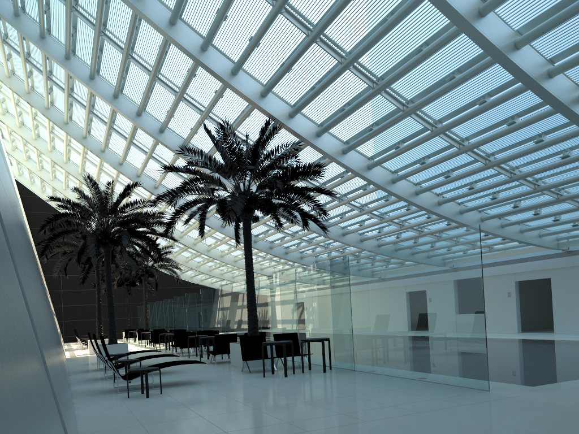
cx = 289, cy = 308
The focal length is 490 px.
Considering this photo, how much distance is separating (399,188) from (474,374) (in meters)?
8.97

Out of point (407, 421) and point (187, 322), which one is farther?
point (187, 322)

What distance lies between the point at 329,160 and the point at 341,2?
5845 millimetres

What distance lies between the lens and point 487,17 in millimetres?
8842

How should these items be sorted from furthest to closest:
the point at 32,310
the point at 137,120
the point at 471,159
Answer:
the point at 137,120, the point at 471,159, the point at 32,310

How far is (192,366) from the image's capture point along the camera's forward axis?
1443 centimetres

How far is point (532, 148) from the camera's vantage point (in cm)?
1189

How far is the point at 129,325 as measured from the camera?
127 feet

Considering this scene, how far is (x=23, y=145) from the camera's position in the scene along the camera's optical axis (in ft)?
98.6

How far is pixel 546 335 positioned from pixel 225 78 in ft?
49.2

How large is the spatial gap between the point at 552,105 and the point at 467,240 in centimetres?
413

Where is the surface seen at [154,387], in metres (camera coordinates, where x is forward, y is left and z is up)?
(10.36, 2.85, -1.65)

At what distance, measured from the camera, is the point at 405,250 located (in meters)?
9.49

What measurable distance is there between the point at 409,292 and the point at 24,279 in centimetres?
682

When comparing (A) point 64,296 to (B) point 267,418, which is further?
(A) point 64,296

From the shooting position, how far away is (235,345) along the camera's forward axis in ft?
44.7

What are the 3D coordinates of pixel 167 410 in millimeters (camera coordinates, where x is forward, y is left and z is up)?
(7622, 1884, -1576)

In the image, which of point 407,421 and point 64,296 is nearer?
point 407,421

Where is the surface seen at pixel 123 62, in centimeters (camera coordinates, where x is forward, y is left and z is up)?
(1546, 520, 773)

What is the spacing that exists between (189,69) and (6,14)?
298 inches

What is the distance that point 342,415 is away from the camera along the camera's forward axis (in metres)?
6.56

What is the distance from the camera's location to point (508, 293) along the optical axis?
21.8 metres

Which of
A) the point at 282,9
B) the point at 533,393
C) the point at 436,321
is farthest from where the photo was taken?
the point at 282,9
